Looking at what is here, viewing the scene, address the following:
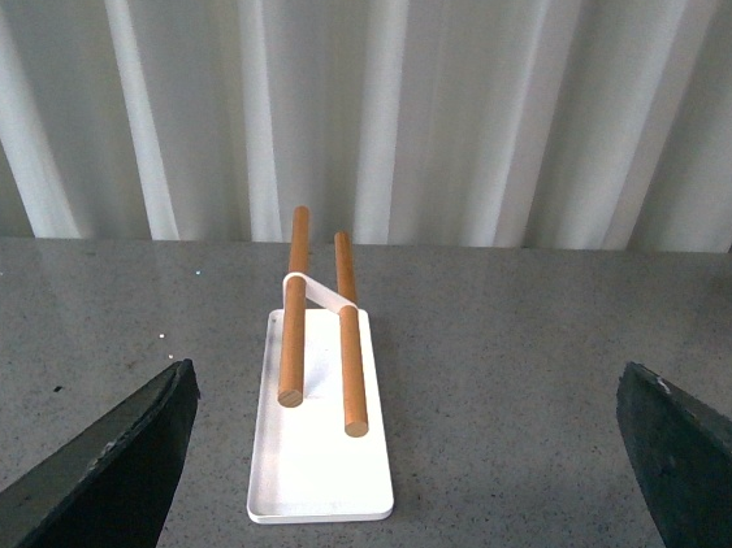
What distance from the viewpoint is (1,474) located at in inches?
15.37

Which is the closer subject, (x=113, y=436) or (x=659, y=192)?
(x=113, y=436)

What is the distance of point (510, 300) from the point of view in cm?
63.6

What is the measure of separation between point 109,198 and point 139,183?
5.6 cm

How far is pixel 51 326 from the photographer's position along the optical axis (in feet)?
1.794

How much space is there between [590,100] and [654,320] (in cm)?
28.5

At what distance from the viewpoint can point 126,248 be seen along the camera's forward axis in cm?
70.1

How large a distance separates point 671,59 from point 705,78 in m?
0.100

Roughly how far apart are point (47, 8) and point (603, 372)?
725 mm

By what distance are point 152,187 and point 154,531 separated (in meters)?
0.660

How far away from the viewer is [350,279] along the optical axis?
44.5 cm

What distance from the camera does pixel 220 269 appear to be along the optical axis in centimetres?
66.5

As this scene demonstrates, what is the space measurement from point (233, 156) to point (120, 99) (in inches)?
6.05

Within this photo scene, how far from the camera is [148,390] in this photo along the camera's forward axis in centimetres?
8.6

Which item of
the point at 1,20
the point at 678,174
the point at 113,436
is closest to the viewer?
the point at 113,436

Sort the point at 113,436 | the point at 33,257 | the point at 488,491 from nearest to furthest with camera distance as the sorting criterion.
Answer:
the point at 113,436 → the point at 488,491 → the point at 33,257

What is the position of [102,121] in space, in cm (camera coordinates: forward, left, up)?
(66.4, 34.4, 19.9)

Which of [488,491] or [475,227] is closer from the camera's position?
[488,491]

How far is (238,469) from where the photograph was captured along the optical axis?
0.407 metres

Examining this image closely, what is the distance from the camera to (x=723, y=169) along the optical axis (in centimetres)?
70.9

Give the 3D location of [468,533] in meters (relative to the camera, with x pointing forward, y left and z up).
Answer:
(0.370, -0.073, -0.185)

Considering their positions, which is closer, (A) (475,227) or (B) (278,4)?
(B) (278,4)

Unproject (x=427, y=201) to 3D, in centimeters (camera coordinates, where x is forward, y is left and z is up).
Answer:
(72.8, -8.5, 10.1)
